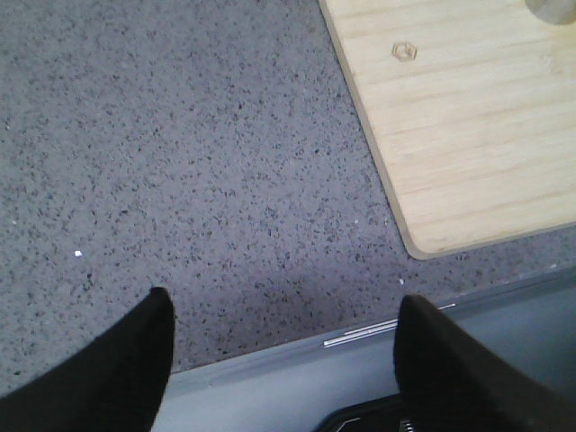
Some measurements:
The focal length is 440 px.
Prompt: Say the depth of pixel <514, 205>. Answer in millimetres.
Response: 261 mm

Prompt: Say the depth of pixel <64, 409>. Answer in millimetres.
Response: 66 mm

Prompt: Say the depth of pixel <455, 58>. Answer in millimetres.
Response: 300 mm

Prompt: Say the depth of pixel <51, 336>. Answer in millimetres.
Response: 245 mm

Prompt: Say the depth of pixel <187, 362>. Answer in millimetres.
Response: 241 mm

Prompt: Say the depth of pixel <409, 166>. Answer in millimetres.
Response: 269 mm

